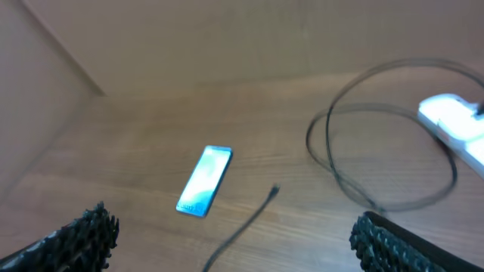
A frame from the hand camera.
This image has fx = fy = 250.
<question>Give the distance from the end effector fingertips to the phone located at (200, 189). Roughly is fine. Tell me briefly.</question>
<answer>Approximately 439 mm.</answer>
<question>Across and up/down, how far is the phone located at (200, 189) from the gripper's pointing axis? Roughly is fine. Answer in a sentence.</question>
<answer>The gripper should go 85 mm left and 248 mm down.</answer>
